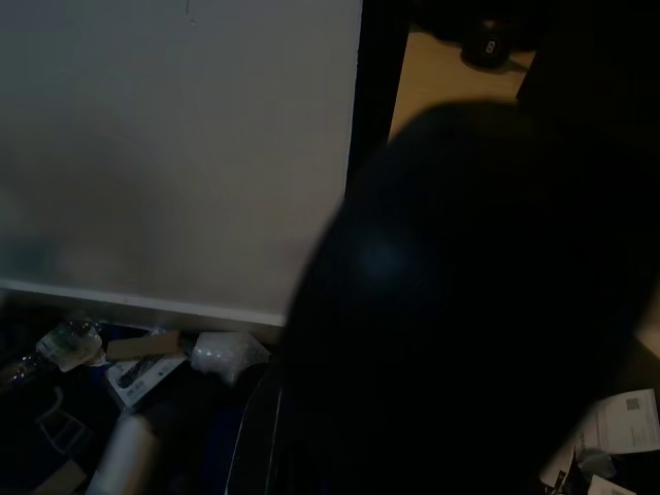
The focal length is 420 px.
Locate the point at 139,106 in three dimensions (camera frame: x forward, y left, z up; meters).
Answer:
(0.351, 0.157, 0.116)

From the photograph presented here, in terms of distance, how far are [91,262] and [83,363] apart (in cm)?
18.6

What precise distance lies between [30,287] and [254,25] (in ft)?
1.92

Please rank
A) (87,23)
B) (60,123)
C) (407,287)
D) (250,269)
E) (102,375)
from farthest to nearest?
(102,375), (250,269), (60,123), (87,23), (407,287)

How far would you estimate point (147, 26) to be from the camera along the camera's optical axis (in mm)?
293

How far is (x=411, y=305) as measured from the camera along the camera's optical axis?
8.8cm

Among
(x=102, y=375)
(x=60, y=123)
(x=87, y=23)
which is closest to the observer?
(x=87, y=23)

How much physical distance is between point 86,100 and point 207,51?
5.07 inches

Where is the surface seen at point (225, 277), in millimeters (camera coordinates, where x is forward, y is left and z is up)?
(562, 136, -45)

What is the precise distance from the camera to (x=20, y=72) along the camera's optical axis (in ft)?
1.11

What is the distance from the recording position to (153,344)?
65.0 centimetres

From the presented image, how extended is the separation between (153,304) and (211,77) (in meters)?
0.43

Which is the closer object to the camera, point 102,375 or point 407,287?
point 407,287

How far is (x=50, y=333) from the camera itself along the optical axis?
2.039ft

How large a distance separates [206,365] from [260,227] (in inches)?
11.23

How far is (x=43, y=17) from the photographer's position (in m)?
0.30

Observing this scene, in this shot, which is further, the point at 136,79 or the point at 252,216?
the point at 252,216

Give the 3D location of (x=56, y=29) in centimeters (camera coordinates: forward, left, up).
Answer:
(30.4, 19.7, 15.7)

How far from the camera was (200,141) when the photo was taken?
14.75 inches

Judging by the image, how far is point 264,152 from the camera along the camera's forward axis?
37.7 centimetres

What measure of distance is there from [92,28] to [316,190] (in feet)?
0.71

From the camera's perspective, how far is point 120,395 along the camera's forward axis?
0.62 metres
